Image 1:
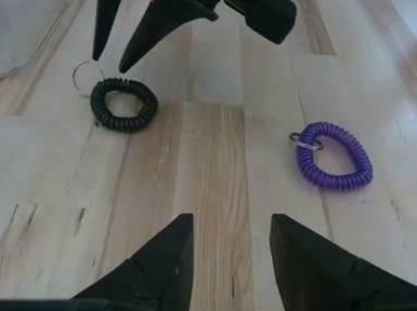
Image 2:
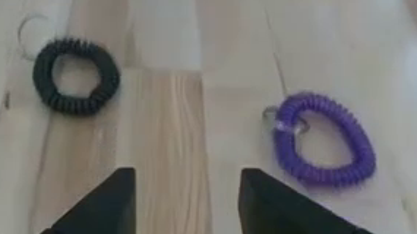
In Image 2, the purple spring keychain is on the right.
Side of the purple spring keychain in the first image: right.
